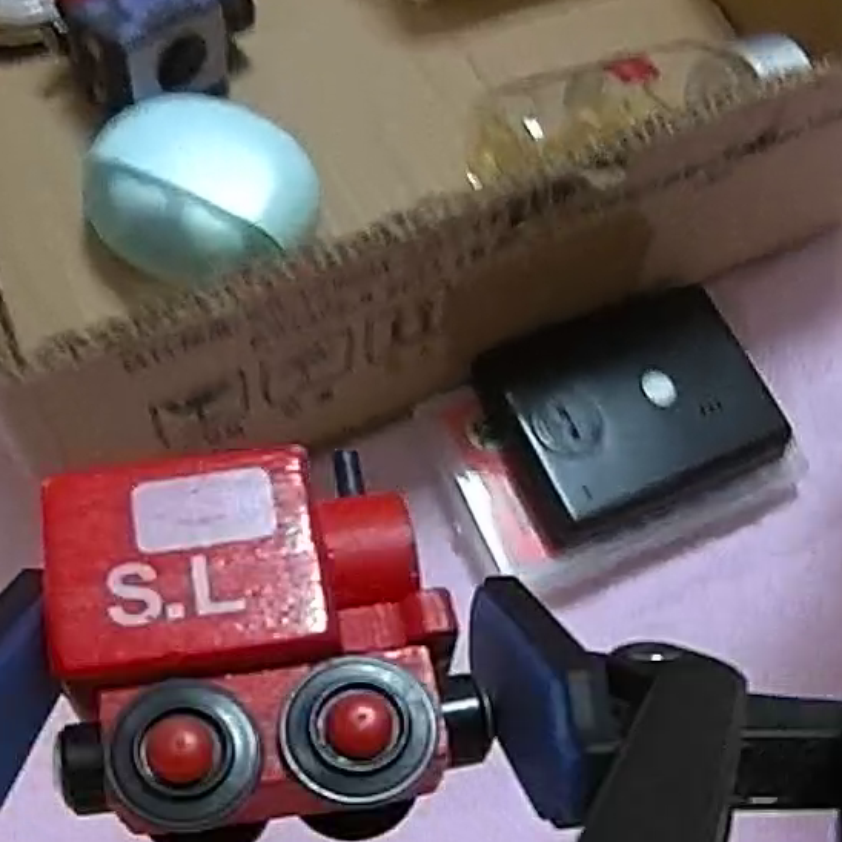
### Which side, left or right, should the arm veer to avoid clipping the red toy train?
Right.

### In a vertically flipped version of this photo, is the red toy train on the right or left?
Left.

